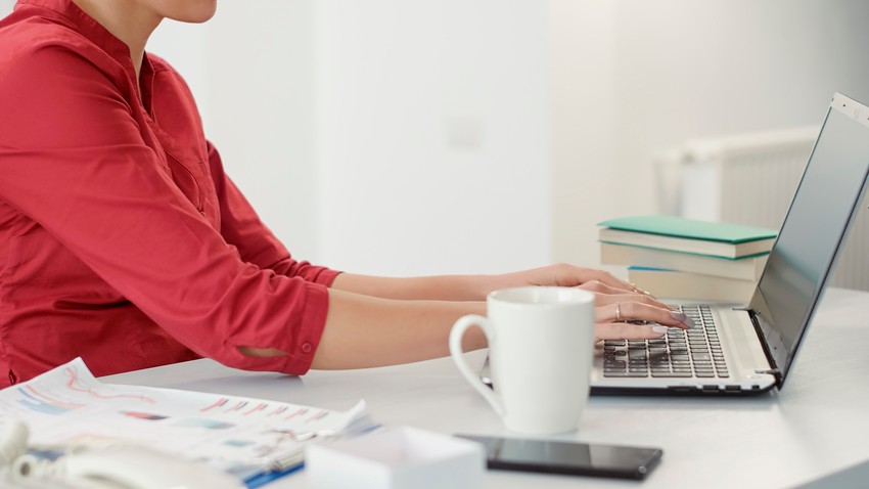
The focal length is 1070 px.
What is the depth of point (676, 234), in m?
1.481
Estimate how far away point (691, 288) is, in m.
1.460
